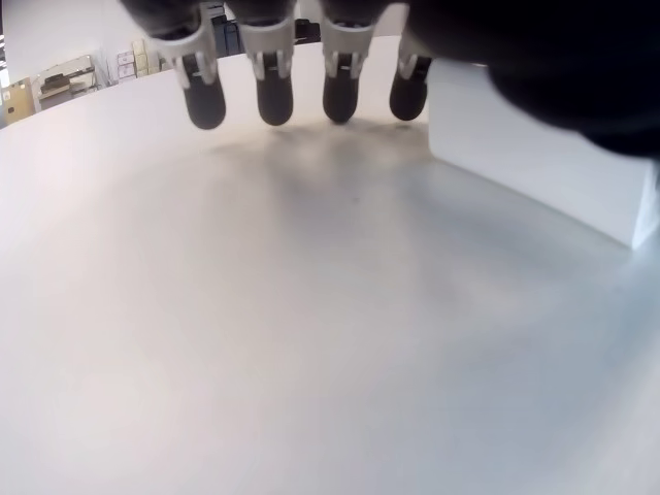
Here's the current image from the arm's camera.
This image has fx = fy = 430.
Is the spot at pixel (129, 60) less than 2 m from the camera?
A: Yes B: No
Answer:
B: No
depth from camera for the spot at pixel (87, 58)
A: 1.88 m B: 4.04 m
Answer:
B: 4.04 m
Tell me the distance from the viewpoint to the spot at pixel (98, 70).
A: 4.20 m B: 2.02 m
Answer:
A: 4.20 m
dist the spot at pixel (98, 70) to the spot at pixel (129, 60)?
A: 0.43 m B: 0.09 m C: 0.20 m
Answer:
A: 0.43 m
